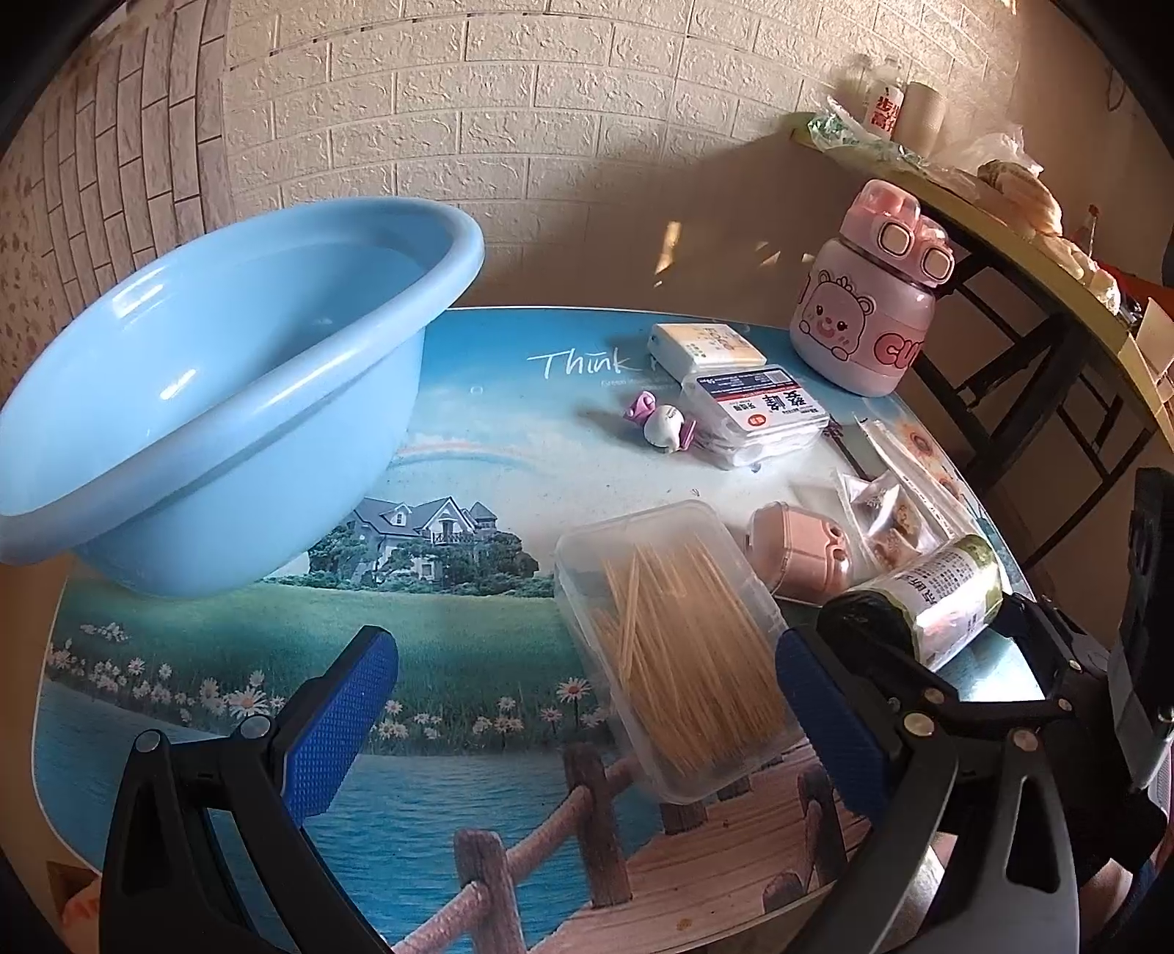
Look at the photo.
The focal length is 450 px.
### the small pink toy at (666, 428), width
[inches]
0.9

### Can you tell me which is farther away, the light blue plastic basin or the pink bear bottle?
pink bear bottle

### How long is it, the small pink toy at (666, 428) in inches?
1.5

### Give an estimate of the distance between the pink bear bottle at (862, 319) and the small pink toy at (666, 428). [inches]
7.2

